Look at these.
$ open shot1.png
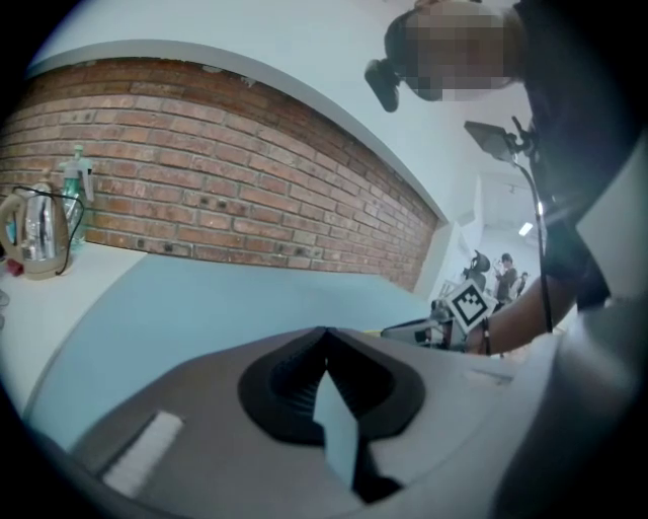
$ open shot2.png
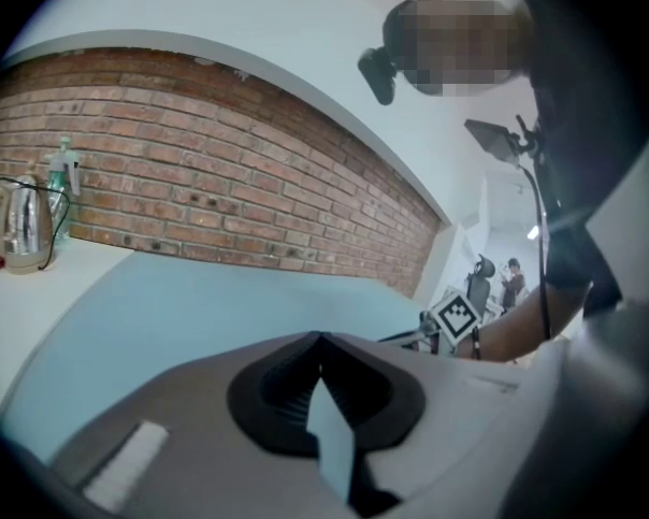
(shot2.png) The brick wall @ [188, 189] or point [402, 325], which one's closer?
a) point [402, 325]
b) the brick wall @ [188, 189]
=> b
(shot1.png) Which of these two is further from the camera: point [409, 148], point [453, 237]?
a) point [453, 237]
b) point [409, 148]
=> a
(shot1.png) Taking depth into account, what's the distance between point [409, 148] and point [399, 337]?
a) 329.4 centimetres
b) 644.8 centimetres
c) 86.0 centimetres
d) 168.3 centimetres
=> c
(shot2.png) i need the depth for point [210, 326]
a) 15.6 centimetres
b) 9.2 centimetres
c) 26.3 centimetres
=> c
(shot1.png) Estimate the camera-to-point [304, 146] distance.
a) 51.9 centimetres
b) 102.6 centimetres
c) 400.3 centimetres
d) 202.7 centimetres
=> a
